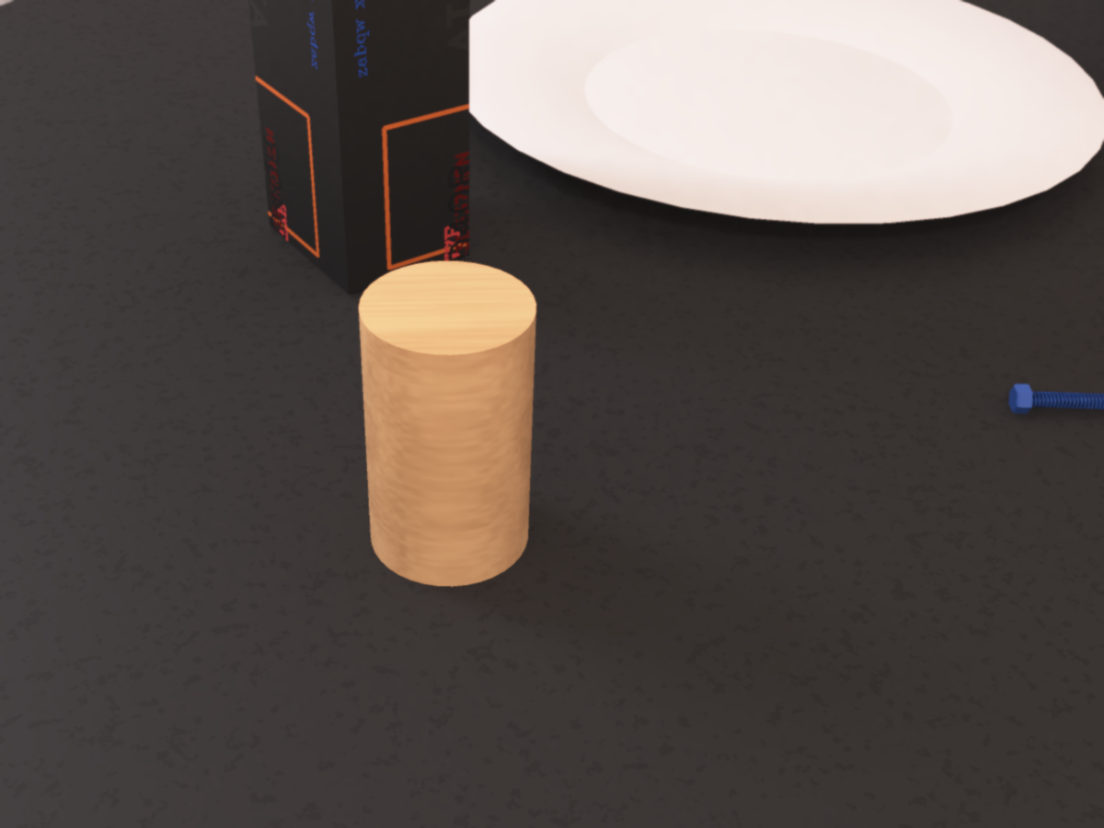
Query: How far away does the cylinder at pixel x=448, y=419 sit from the point where this was shot? (Unit: cm) Format: JSON
Result: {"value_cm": 26.0}
Query: How far away does point x=914, y=76 sit from the point where this was shot? (Unit: cm) Format: JSON
Result: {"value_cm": 50.1}
Query: How far away does point x=787, y=70 sit from the point where this was shot? (Unit: cm) Format: JSON
Result: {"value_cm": 50.2}
